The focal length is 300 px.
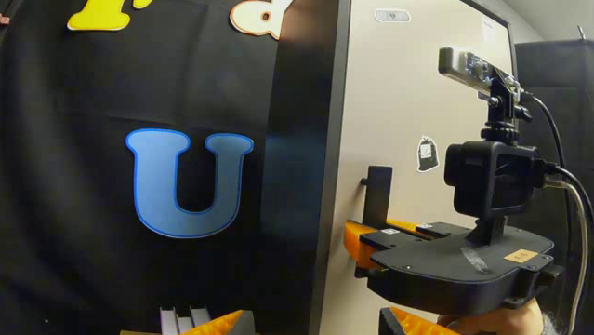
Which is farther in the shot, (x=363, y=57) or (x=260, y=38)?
(x=260, y=38)

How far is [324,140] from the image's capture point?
0.33 metres

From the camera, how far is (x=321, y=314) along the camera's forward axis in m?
0.34

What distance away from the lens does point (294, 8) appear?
52.4 cm

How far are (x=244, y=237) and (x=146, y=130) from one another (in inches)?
15.85

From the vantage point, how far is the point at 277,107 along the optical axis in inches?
22.17

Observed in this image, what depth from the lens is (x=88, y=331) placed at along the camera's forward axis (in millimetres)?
595

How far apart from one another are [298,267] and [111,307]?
25.40 inches

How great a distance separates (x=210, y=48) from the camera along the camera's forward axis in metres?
0.70

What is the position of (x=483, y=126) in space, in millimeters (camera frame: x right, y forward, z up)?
(301, 410, 78)

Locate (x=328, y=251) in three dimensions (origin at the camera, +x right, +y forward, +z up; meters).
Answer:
(0.036, 0.334, -0.112)

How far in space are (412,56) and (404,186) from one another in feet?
0.66

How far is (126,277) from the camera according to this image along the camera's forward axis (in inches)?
25.45

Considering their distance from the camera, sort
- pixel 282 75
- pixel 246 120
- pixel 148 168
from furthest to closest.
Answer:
pixel 246 120
pixel 148 168
pixel 282 75

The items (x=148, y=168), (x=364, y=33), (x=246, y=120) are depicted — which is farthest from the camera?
(x=246, y=120)

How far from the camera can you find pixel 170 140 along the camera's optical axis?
67.8cm

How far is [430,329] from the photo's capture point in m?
0.11

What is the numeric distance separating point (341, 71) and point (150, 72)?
0.55m

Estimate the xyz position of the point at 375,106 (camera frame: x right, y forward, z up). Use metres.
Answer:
(0.093, 0.340, 0.083)

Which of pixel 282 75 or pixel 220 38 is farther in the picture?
pixel 220 38

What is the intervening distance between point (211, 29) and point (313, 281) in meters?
0.73

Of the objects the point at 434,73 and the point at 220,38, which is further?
the point at 220,38

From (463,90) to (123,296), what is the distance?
0.94 metres
